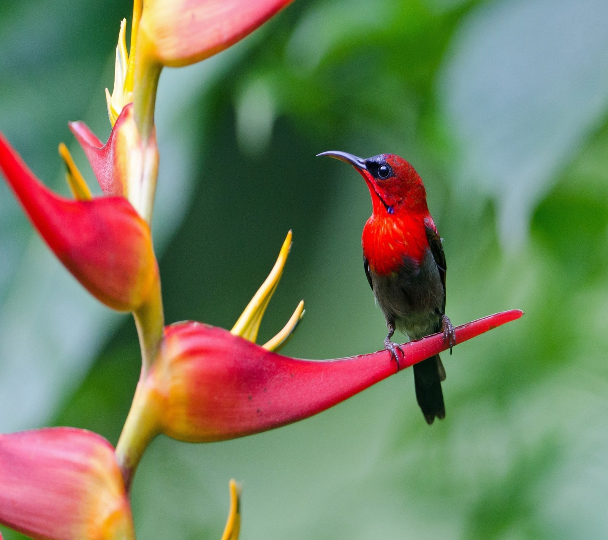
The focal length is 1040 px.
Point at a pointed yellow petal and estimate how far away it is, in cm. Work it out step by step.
Location: (262, 297)
Endpoints: (241, 336), (291, 234)
Size in pixels = √((291 - 241)² + (336 - 234)²) = 114 px
Actual size ≈ 3.9 cm
Distance from the camera = focal length · actual size / size in pixels = 1040 · 3.9 / 114 = 35.6 cm
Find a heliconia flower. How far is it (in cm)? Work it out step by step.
Location: (253, 386)
Endpoints: (131, 410), (520, 316)
Size in pixels = √((520 - 131)² + (410 - 316)²) = 400 px
Actual size ≈ 13.0 cm
Distance from the camera = focal length · actual size / size in pixels = 1040 · 13.0 / 400 = 33.8 cm
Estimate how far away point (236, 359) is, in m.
0.34
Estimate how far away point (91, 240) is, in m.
0.32
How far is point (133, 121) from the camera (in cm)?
35.6
